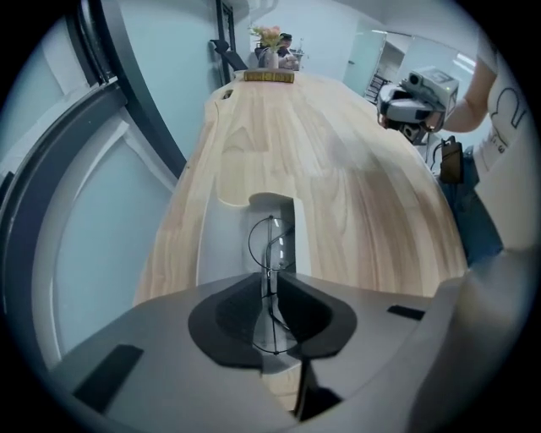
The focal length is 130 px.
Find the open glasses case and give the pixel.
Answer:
[222,242]

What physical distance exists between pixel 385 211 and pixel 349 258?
107mm

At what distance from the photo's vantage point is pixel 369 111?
0.355 m

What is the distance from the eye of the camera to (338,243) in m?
0.135

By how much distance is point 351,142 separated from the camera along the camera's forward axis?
0.225 metres

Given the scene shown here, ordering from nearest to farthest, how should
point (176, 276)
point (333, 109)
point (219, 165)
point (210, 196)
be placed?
point (176, 276) → point (210, 196) → point (219, 165) → point (333, 109)

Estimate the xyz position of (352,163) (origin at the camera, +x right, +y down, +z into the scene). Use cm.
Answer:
(14.2, -8.9, 19.5)

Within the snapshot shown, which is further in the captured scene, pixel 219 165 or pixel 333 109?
pixel 333 109

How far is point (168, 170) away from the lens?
1.586 ft

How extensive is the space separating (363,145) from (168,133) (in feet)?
2.226

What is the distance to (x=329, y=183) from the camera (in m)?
0.171

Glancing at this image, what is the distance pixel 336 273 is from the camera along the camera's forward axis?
0.121 m

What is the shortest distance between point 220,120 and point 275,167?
0.190 metres

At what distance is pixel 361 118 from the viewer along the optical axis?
298mm

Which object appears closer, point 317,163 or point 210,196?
point 210,196

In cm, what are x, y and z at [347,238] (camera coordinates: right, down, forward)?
(9.1, 3.0, 13.8)

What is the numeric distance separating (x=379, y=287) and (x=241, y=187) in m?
0.215

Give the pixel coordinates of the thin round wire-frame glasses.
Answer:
(267,242)

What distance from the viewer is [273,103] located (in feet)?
0.922
